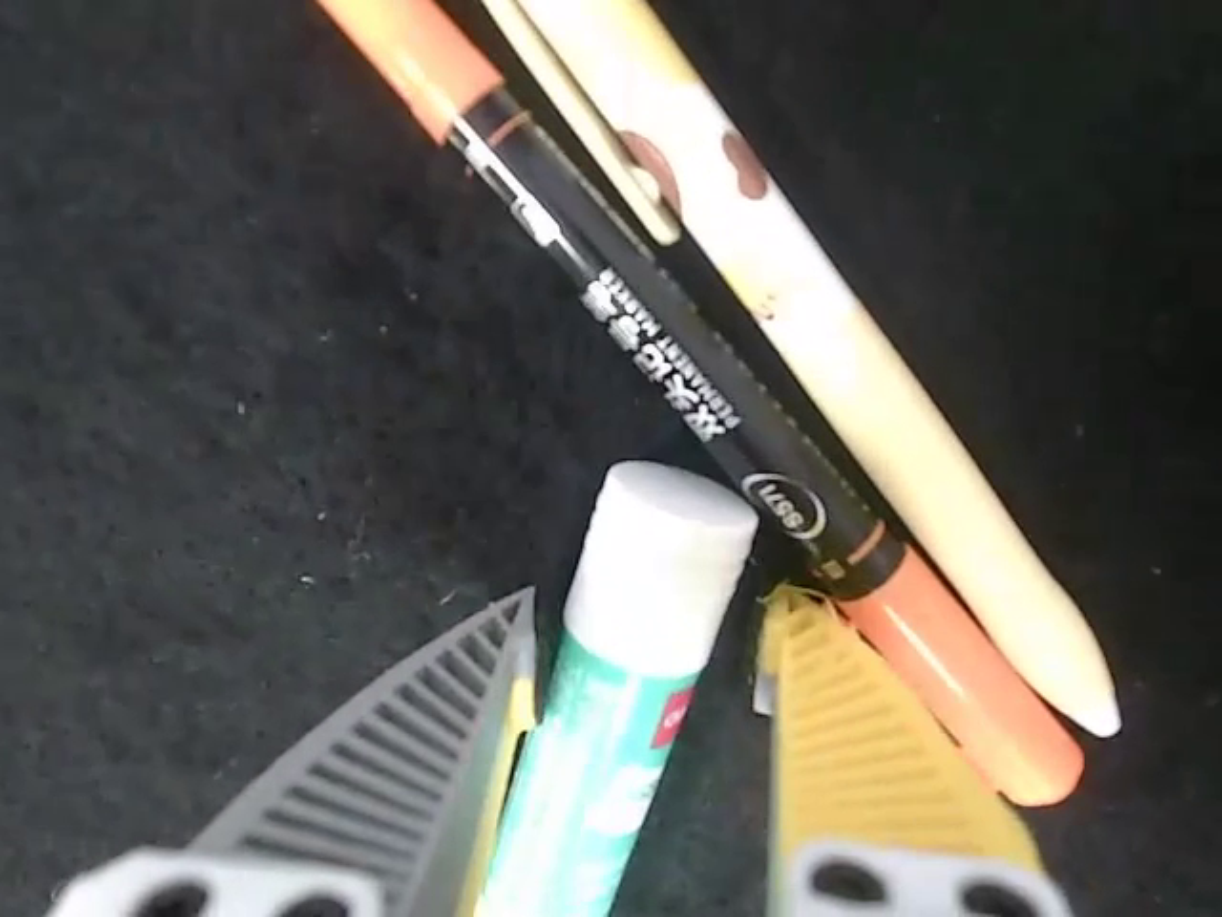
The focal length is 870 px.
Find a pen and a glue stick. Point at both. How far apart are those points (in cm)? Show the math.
Pen: at (875, 577), depth ≈ 11.7 cm
Glue stick: at (669, 535), depth ≈ 11.0 cm
Offset across the image ≈ 2.9 cm
Depth offset = 11.7 - 11.0 = 0.7 cm
Distance = √(offset across the image² + depth offset²) = √(2.9² + 0.7²) = 3.0 cm
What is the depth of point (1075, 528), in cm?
12.3
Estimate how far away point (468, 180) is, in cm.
11.6
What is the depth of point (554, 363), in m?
0.121
